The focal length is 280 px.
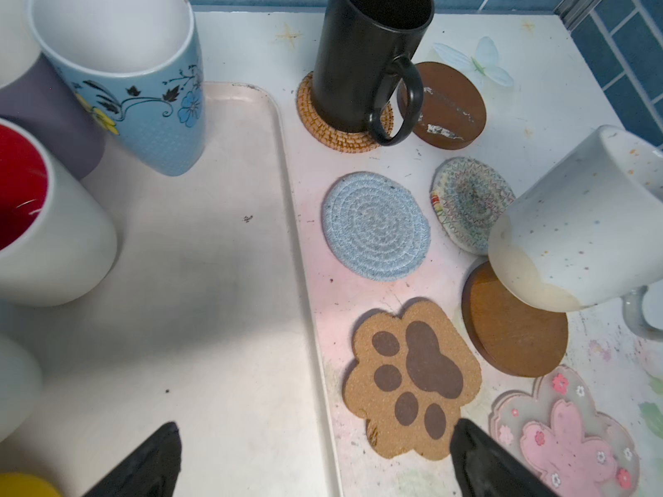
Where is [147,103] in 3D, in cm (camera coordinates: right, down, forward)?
(-10.6, -7.7, 16.0)

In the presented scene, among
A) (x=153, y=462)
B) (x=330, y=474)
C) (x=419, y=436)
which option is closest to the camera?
(x=153, y=462)

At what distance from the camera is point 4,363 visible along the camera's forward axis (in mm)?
135

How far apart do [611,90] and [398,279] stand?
54.3 centimetres

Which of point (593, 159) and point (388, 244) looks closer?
point (593, 159)

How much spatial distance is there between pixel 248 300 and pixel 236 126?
16.2 centimetres

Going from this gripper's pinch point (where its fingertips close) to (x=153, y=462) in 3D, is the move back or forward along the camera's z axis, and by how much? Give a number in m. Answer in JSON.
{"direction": "back", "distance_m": 0.020}

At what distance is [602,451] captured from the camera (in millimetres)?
263

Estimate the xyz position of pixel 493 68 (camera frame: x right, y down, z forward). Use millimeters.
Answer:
(218, -226, 414)

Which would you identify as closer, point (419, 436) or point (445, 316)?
point (419, 436)

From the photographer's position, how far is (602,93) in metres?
0.46

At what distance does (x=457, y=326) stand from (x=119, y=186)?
1.058 feet

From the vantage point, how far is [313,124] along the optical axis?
0.977 feet

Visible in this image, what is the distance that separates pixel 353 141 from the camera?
0.30 metres

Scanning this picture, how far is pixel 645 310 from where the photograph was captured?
0.34 metres

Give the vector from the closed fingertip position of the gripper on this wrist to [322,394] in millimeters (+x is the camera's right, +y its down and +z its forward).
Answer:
(-1, 47, 117)

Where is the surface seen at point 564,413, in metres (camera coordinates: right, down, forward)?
(0.219, 0.145, 0.265)

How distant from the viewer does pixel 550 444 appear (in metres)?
0.25

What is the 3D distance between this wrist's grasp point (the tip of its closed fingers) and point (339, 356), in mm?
145

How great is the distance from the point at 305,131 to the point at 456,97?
194 millimetres

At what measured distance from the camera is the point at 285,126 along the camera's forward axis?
0.29m

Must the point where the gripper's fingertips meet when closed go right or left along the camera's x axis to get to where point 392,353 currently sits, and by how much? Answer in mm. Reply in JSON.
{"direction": "right", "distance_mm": 58}

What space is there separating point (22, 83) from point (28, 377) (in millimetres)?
159

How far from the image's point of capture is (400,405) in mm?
224

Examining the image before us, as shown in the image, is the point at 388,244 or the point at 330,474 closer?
the point at 330,474

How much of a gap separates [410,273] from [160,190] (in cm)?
23.8

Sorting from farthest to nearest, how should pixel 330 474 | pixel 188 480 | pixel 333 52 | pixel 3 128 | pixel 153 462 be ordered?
pixel 333 52, pixel 330 474, pixel 188 480, pixel 3 128, pixel 153 462
